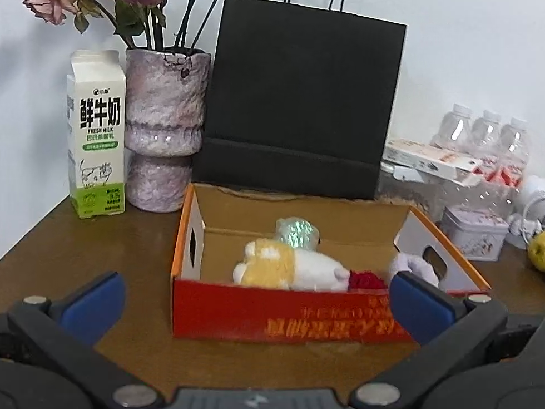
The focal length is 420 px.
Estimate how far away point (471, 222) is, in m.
0.597
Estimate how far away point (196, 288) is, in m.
0.353
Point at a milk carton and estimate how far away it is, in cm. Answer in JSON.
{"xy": [97, 78], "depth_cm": 52.5}
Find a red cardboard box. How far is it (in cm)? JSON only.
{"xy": [360, 232], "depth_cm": 60.7}
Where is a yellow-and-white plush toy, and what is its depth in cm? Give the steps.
Position in the image: (270, 264)
Endpoints: (243, 261), (348, 270)
Size in pixels = sqrt((348 - 243)^2 + (270 - 261)^2) = 105 px
Actual size ≈ 11.6 cm
Distance = focal length * actual size / size in pixels = 420 * 11.6 / 105 = 46.4 cm
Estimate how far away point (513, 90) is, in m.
0.654
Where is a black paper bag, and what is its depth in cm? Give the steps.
Position in the image: (301, 91)
Endpoints: (281, 190), (317, 8)
Size in pixels = sqrt((317 - 281)^2 + (190 - 8)^2) = 186 px
Actual size ≈ 26.4 cm
Distance = focal length * actual size / size in pixels = 420 * 26.4 / 186 = 59.6 cm
